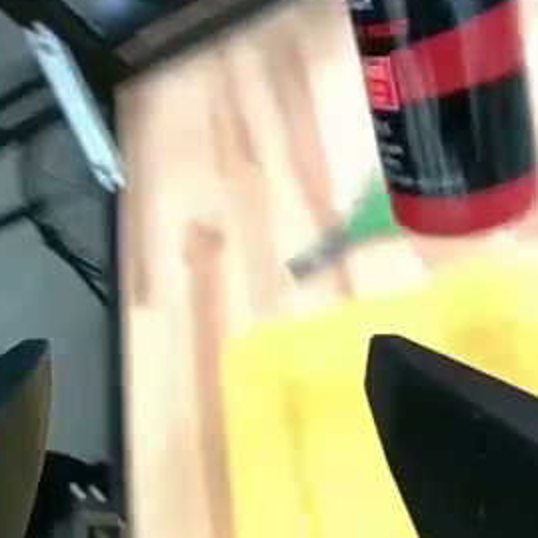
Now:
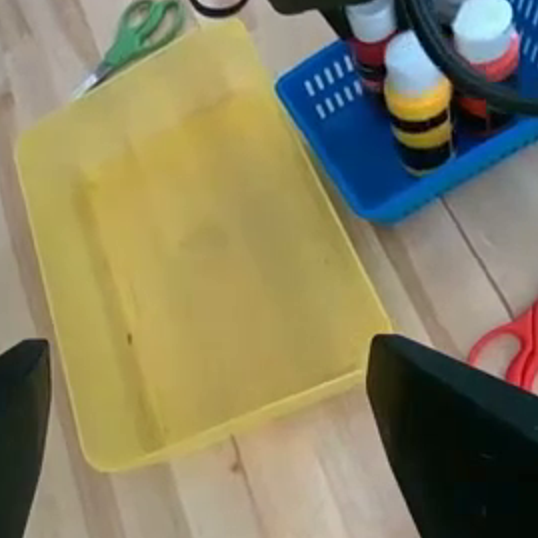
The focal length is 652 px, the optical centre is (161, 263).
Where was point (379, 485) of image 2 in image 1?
out of view
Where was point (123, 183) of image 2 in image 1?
[348, 399]
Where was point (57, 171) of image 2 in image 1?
[269, 372]
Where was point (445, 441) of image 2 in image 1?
on the gripper
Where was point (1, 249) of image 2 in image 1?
[187, 431]
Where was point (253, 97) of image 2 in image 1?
out of view
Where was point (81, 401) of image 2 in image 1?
out of view
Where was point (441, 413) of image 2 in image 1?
on the gripper
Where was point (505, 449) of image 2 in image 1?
on the gripper
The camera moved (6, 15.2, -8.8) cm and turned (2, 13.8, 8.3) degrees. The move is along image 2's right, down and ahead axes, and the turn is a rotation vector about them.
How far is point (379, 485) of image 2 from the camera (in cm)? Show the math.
In image 1: out of view, so can't triangulate
Depth ≈ 36.6 cm
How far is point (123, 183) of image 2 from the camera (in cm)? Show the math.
In image 1: (348, 399)
Lens distortion: small
With the camera's turn undone = (348, 399) rotated by (-2, -13.8, -8.3) degrees = (206, 400)
Shift in y = 400 - 183 = 217 px
Pixels from centre = 400 - 263 = 137 px
Depth = (focal length * move down - pixels from centre * move ahead) / shift = (652 * 15.2 - 137 * (-8.8)) / 217 = (9910.4 - (-1205.6)) / 217 = 11116 / 217 = 51.2 cm
